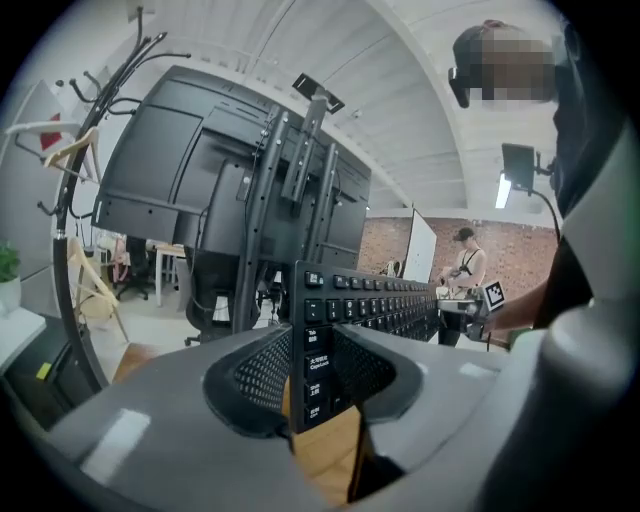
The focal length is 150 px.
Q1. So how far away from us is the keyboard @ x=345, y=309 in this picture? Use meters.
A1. 0.121 m, roughly.

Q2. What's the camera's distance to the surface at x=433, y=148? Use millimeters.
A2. Close to 1616 mm.

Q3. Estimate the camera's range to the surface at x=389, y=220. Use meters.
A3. The camera is 4.043 m from the surface at x=389, y=220.

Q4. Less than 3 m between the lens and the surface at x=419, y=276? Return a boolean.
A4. True

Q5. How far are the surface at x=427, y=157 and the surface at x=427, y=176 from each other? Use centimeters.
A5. Around 59.2 cm, point to point.

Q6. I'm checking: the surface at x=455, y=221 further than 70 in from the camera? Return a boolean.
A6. True

